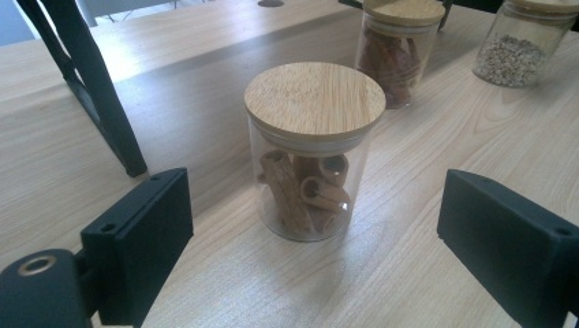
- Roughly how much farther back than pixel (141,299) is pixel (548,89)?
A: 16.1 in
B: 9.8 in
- B: 9.8 in
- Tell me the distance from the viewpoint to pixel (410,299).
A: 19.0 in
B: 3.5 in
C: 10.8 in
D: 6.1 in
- D: 6.1 in
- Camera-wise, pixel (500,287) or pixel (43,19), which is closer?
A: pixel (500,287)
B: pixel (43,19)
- A: pixel (500,287)
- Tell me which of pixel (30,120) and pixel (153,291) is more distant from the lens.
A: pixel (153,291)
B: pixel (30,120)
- B: pixel (30,120)
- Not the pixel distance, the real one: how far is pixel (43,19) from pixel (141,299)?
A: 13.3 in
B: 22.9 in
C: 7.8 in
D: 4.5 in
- A: 13.3 in
